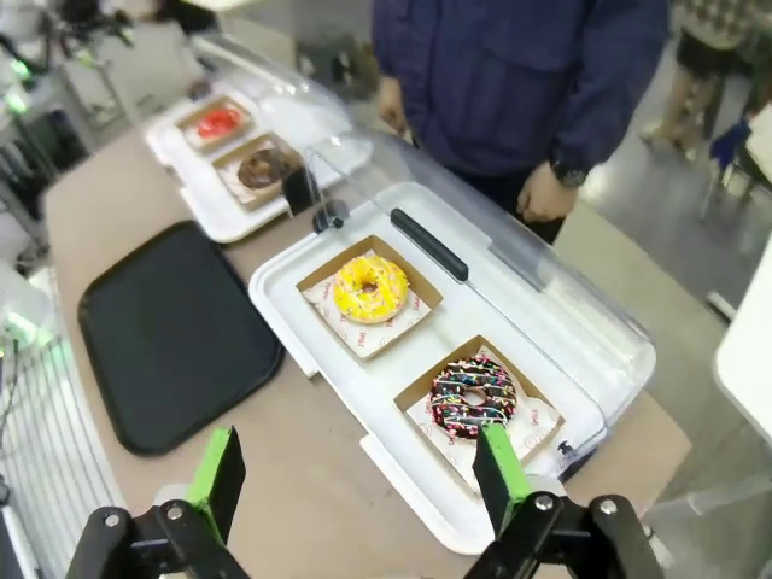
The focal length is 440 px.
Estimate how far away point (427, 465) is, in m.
0.447
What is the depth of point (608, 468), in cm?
42.8
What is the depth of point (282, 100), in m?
0.542
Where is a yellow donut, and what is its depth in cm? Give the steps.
Pixel: (370, 286)
Endpoints: (334, 281), (405, 298)
Size in the image = sqrt((405 - 334)^2 + (298 - 281)^2) = 73 px
Physical size: about 9.3 cm
Depth = focal length * physical size / size in the image = 440 * 9.3 / 73 = 56.1 cm
